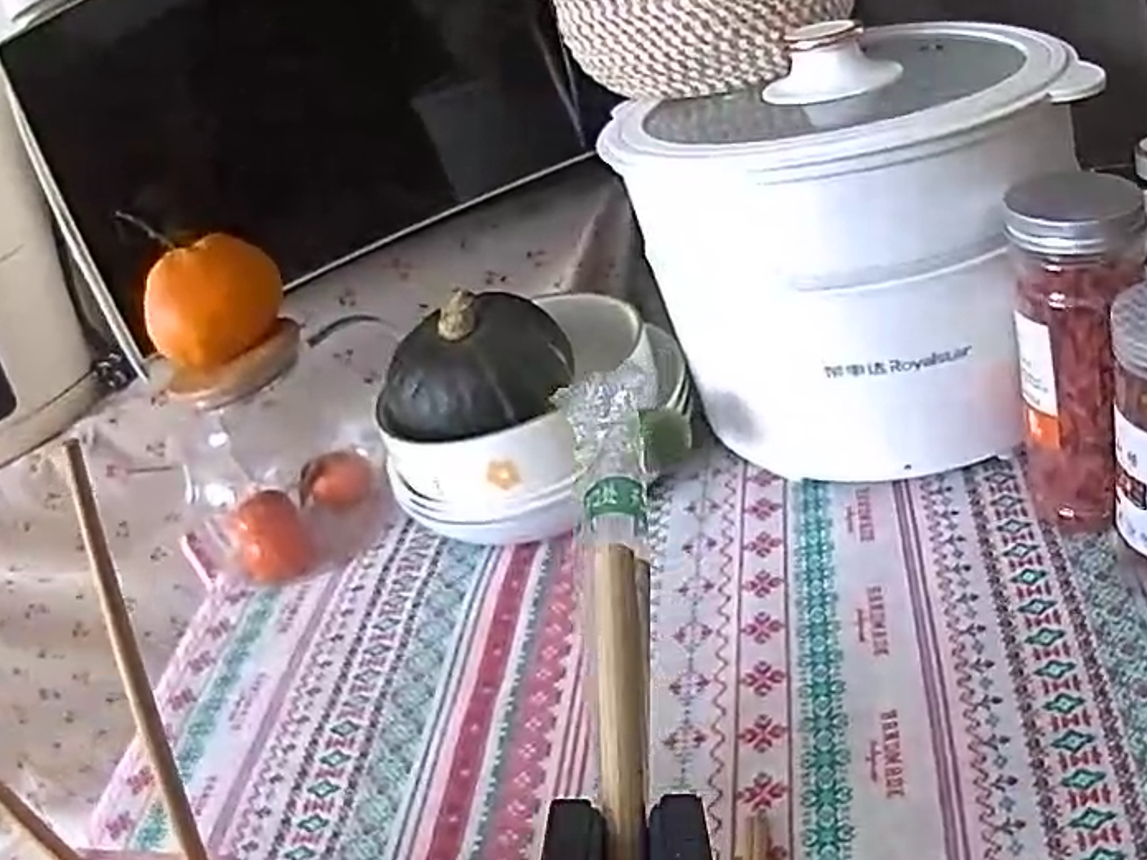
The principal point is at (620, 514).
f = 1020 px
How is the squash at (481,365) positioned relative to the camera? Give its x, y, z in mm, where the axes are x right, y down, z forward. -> (-73, -99, 486)
